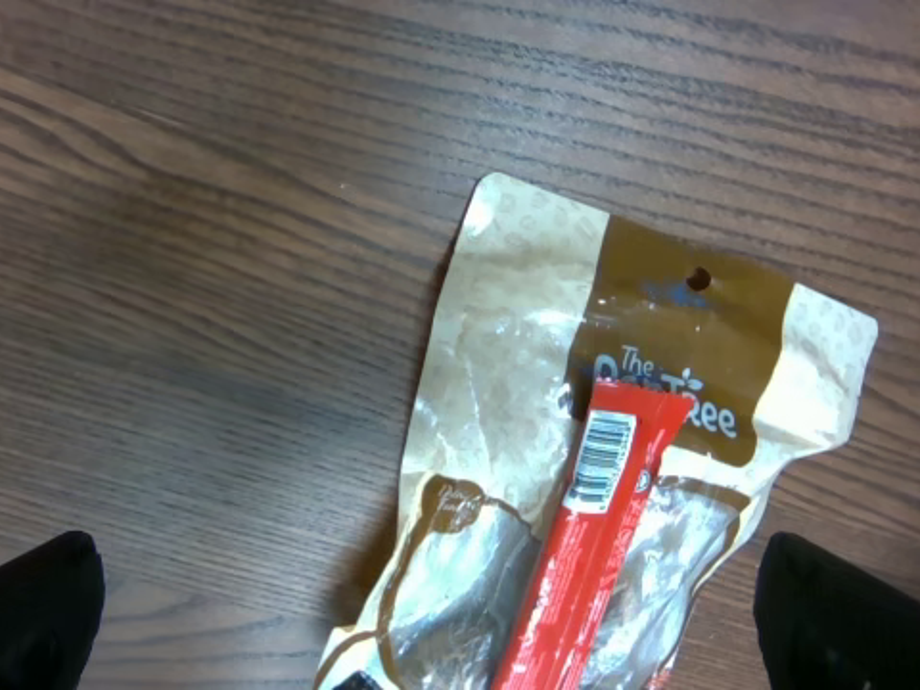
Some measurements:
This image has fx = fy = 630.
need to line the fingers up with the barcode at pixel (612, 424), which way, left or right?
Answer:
Right.
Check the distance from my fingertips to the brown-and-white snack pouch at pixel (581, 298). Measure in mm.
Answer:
~126 mm.
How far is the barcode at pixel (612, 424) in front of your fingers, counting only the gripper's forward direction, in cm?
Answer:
~9.0 cm.
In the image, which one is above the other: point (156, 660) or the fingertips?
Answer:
The fingertips.
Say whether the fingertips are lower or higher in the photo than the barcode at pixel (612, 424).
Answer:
Lower.
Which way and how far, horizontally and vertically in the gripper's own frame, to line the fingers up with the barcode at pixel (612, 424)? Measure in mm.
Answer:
59 mm right, then 32 mm down.
